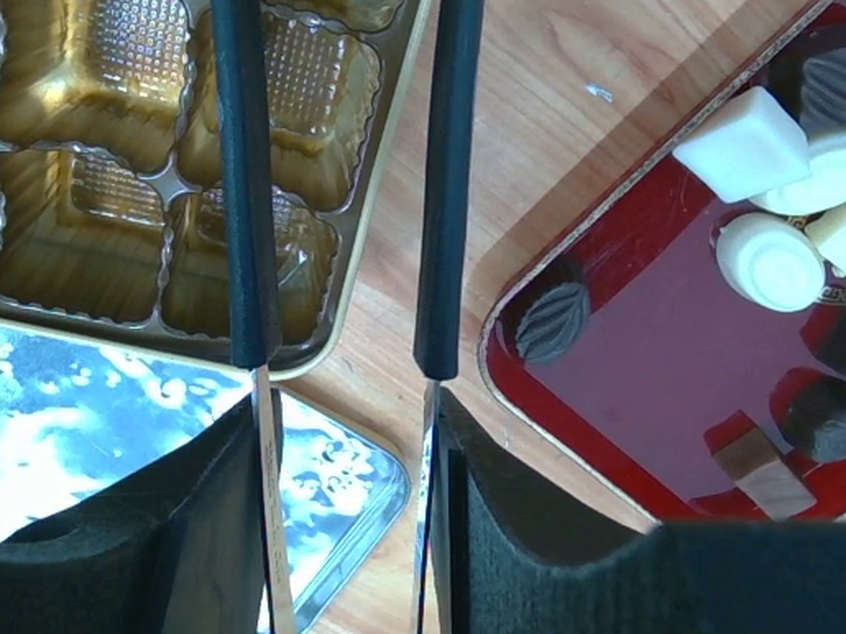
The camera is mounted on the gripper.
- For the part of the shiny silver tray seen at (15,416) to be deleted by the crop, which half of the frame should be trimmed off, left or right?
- left
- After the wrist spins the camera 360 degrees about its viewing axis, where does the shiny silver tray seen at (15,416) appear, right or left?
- left
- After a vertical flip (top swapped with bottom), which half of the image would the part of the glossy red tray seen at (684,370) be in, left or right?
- right
